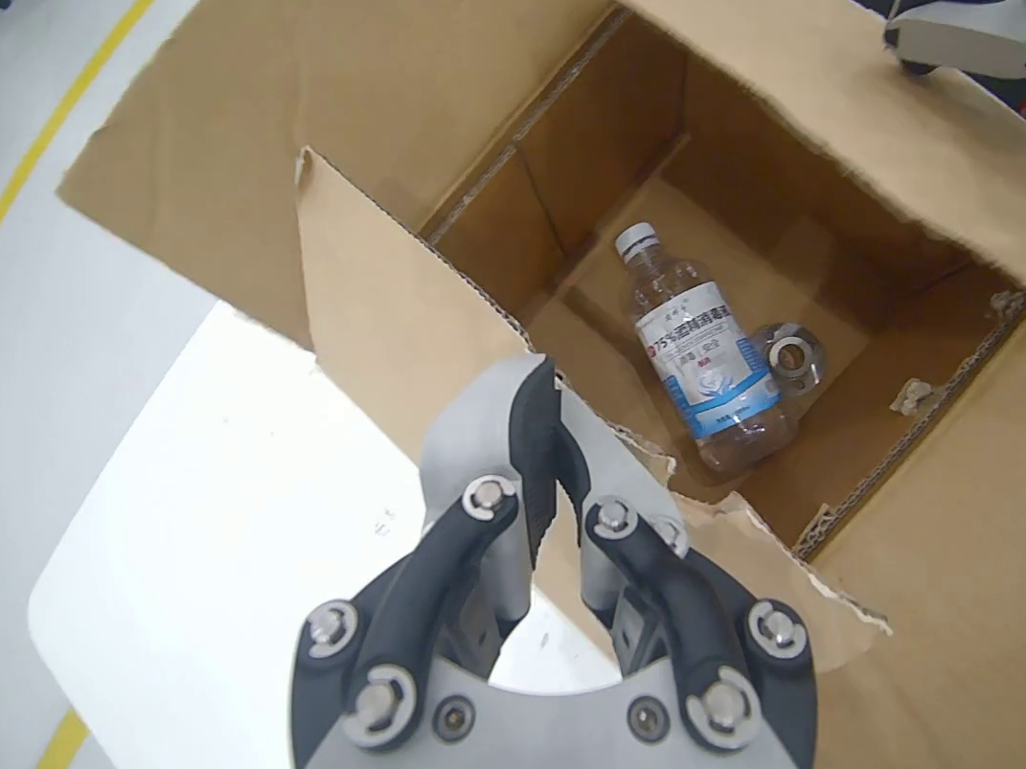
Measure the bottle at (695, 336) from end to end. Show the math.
Physical size ≈ 18.1 cm
Edge pixels: (636, 224), (760, 459)
Size in pixels = √((760 - 636)² + (459 - 224)²) = 266 px
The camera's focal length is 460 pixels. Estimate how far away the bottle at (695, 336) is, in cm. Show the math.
Distance from the camera = focal length · physical size / size in pixels = 460 · 18.1 / 266 = 31.3 cm
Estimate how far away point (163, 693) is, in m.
0.411
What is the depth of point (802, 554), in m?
0.191
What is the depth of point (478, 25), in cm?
20.6
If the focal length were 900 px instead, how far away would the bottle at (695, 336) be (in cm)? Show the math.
Distance from the camera = focal length · physical size / size in pixels = 900 · 18.1 / 266 = 61.2 cm
